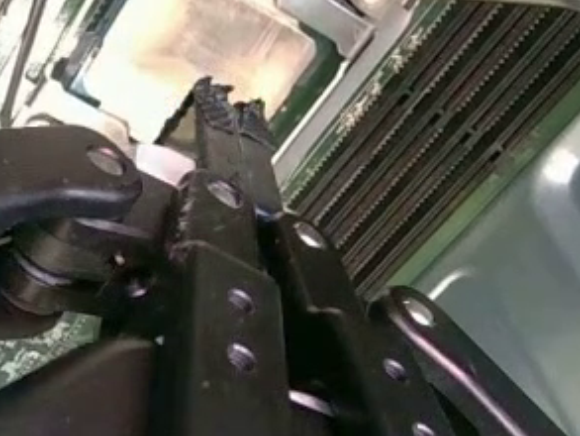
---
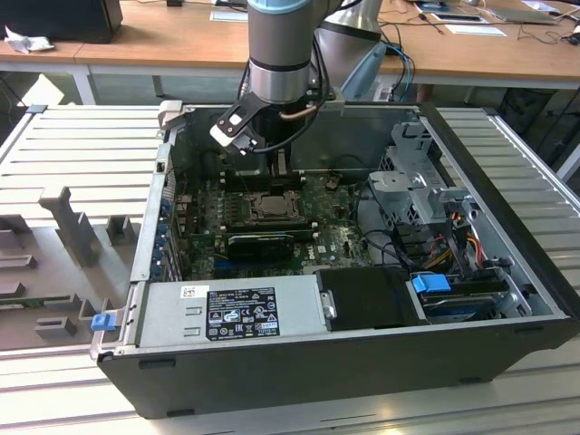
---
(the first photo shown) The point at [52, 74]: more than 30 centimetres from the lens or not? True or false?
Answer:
false
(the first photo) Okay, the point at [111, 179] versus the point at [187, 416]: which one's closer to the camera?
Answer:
point at [187, 416]
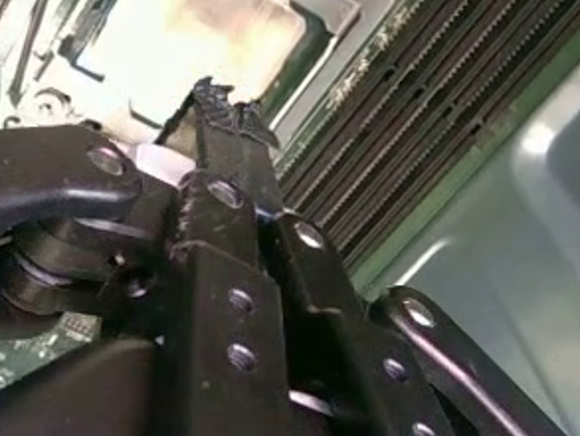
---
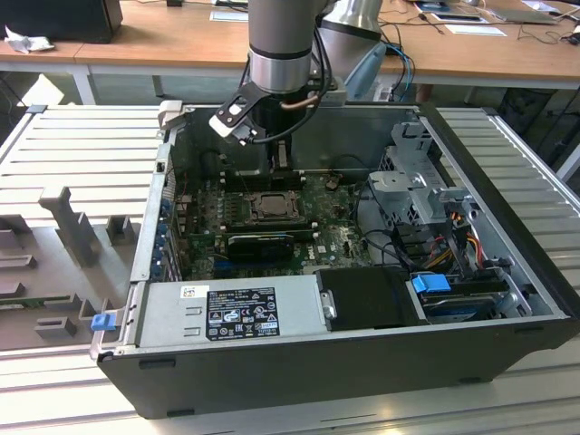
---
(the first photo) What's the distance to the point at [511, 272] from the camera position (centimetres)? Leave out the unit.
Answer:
20.8
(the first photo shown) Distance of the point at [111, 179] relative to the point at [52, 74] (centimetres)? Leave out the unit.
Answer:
7.9
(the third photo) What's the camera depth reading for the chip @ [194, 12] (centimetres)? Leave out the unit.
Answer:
18.6
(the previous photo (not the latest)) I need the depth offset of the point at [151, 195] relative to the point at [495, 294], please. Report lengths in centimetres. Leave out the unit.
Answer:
-8.9
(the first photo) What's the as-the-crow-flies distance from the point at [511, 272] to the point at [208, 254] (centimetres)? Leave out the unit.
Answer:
12.7
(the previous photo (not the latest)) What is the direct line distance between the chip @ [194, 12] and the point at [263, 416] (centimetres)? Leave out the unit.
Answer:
13.0
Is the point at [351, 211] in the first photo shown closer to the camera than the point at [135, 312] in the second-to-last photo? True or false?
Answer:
false
